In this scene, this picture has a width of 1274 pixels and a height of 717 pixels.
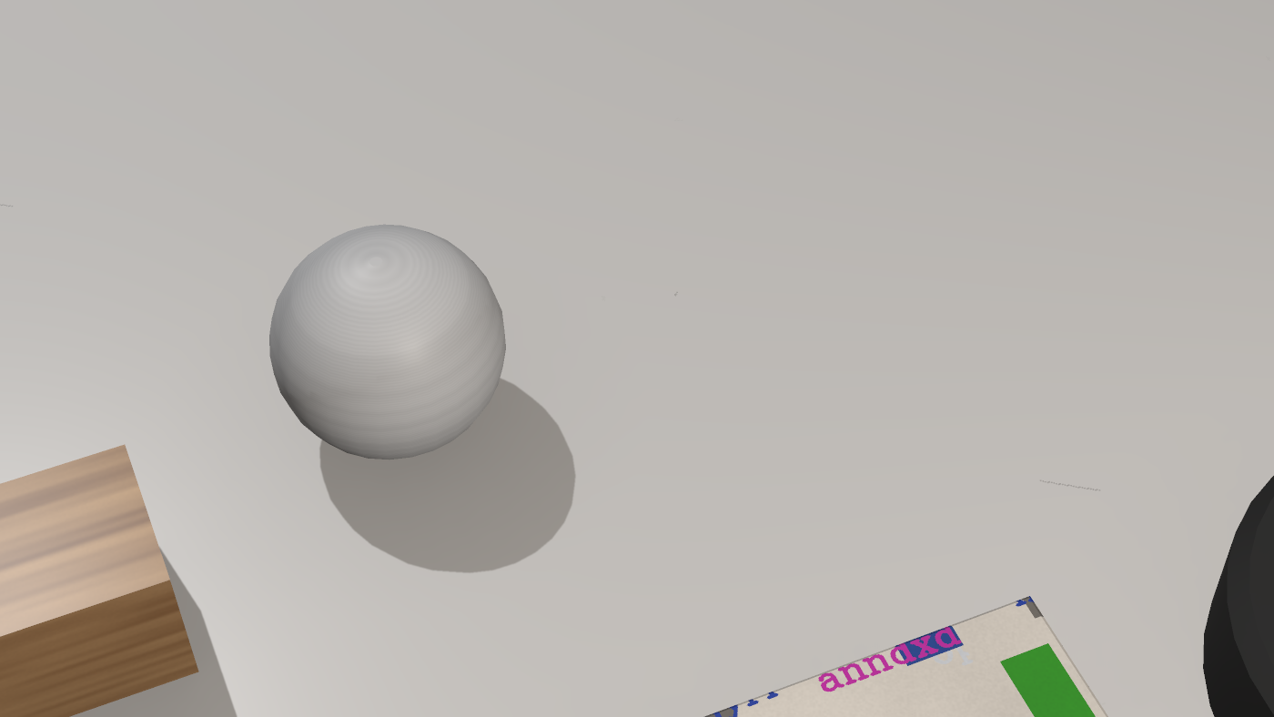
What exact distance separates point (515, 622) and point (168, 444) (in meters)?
0.104

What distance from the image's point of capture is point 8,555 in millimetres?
462

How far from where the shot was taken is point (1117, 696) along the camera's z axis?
1.570 ft

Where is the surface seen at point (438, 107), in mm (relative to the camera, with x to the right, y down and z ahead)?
(-57, -72, 609)

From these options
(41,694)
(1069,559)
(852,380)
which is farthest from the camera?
(852,380)

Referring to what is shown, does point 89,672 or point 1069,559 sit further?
point 1069,559

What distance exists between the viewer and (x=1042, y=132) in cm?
59.9

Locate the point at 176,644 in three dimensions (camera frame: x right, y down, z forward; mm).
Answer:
(-103, 64, 475)

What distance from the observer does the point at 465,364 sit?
494 mm

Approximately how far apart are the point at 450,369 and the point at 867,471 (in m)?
0.107

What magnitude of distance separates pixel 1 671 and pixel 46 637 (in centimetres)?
1.3

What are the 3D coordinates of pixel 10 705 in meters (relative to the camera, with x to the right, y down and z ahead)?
(-0.138, 0.077, 0.467)

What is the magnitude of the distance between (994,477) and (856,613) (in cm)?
5.4

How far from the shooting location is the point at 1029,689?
0.436 meters

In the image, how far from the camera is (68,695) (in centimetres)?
47.3

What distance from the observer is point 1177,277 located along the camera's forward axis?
0.562 m

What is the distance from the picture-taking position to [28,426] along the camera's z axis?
53.4 cm

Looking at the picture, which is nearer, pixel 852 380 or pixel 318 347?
pixel 318 347

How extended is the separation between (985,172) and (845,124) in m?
0.043

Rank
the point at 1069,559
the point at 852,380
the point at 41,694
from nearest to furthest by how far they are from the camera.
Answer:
the point at 41,694
the point at 1069,559
the point at 852,380

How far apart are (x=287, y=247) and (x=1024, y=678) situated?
24.1 centimetres

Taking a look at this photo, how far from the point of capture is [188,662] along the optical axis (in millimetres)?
482
